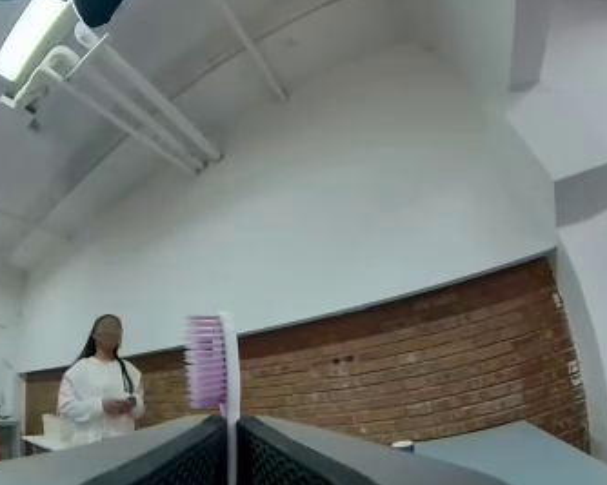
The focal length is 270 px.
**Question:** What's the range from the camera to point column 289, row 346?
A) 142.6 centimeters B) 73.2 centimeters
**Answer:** A)

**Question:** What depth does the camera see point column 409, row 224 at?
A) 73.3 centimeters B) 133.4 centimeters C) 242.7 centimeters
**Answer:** B)

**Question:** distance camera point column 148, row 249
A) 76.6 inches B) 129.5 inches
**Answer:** A)

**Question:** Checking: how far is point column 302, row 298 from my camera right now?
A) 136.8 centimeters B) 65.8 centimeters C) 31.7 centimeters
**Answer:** A)

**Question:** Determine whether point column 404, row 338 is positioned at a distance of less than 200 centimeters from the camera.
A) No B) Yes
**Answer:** B)

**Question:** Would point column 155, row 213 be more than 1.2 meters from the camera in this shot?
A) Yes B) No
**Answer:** A)

